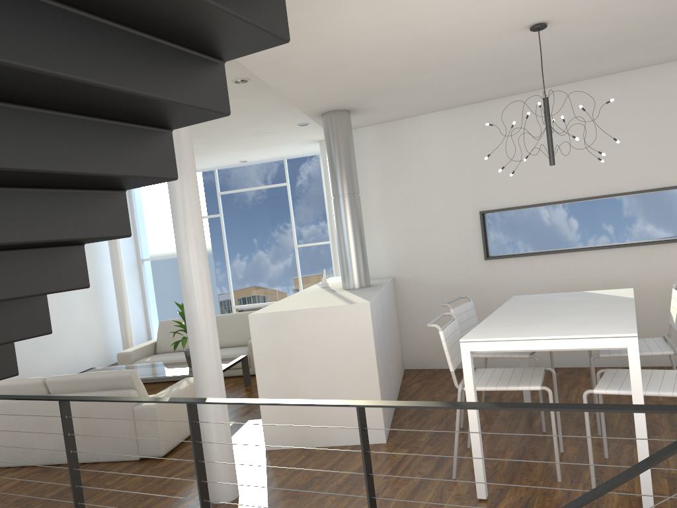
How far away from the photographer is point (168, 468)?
3.49 m

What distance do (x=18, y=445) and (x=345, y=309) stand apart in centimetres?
236

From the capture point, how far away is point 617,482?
1.41m

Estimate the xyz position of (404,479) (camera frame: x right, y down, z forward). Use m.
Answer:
(0.33, 1.05, 2.93)

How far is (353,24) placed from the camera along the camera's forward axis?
269 centimetres

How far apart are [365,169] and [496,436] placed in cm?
275

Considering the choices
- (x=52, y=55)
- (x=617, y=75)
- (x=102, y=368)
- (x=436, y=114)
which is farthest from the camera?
(x=102, y=368)

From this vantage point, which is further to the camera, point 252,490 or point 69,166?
point 252,490

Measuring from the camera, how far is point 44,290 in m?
2.04

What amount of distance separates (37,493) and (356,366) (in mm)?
1962

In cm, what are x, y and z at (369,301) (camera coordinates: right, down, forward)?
(18, 19, 349)

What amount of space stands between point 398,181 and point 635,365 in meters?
3.15

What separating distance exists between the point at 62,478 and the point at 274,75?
2.71 m

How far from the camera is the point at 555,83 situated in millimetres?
4395

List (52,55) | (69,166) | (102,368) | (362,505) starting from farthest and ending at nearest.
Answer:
1. (102,368)
2. (362,505)
3. (69,166)
4. (52,55)

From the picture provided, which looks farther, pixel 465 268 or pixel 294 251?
pixel 294 251

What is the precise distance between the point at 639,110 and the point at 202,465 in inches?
154

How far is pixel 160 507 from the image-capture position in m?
2.96

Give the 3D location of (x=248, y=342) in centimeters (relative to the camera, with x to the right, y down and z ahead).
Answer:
(-89, 72, 579)

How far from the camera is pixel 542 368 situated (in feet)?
9.88

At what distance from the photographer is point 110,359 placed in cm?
748

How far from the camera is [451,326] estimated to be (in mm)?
3044

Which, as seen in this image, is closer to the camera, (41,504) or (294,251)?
(41,504)
